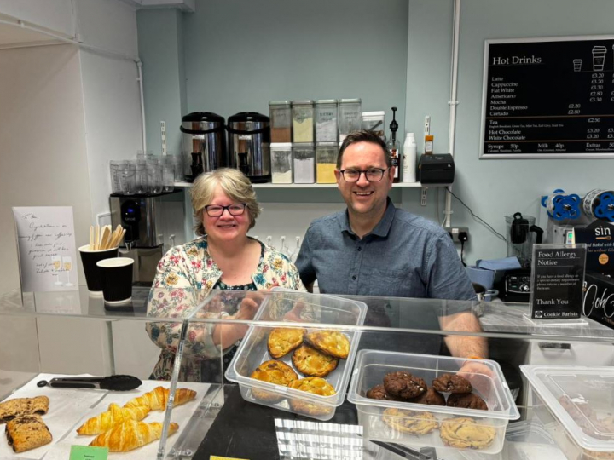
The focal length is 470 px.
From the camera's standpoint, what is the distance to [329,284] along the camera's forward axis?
1846mm

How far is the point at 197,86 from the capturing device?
3.45m

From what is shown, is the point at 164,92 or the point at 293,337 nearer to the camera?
the point at 293,337

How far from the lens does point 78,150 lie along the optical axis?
272 cm

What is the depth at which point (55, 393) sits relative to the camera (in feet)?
4.38

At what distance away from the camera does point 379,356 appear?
1.17 m

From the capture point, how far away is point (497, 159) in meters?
3.04

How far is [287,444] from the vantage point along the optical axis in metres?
1.05

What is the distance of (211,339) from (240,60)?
2611mm

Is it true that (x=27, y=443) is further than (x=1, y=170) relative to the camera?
No

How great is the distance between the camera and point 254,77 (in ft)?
11.1

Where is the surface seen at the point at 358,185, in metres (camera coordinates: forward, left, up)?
(1.72, -0.19, 0.16)

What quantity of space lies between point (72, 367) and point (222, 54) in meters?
2.61

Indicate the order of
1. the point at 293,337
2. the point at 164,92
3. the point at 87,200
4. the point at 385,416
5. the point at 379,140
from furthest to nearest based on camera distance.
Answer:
1. the point at 164,92
2. the point at 87,200
3. the point at 379,140
4. the point at 293,337
5. the point at 385,416

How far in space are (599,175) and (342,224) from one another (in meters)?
2.04

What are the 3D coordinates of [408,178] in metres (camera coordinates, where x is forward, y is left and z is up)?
(3.01, -0.64, 0.33)

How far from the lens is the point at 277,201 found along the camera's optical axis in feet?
11.3

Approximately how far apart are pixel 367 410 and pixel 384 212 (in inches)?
36.8

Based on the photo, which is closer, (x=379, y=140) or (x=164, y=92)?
(x=379, y=140)

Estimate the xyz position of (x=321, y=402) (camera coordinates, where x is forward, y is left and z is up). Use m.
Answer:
(1.05, -0.03, -0.39)

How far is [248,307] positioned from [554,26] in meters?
2.71

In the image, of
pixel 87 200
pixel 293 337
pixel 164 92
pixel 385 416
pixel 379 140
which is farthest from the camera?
pixel 164 92

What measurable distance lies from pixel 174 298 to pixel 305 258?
2.43 ft
